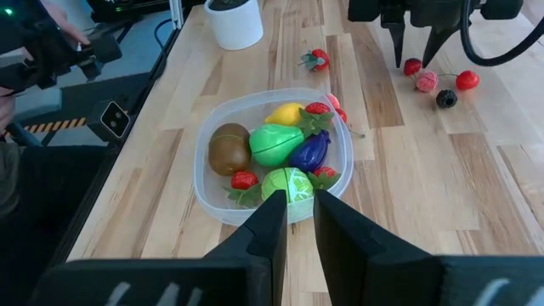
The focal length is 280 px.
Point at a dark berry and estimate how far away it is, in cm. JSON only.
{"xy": [446, 98], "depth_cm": 34.0}
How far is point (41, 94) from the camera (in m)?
0.684
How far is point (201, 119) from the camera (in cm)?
42.1
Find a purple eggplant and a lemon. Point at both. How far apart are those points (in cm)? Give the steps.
Purple eggplant: pixel (307, 157), depth ≈ 28.4 cm
Lemon: pixel (286, 115), depth ≈ 31.1 cm
Difference in the image plane ≈ 5.2 cm
Depth difference = 31.1 - 28.4 = 2.7 cm
Distance = √(difference in the image plane² + depth difference²) = √(5.2² + 2.7²) = 5.9 cm
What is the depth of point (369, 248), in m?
0.062
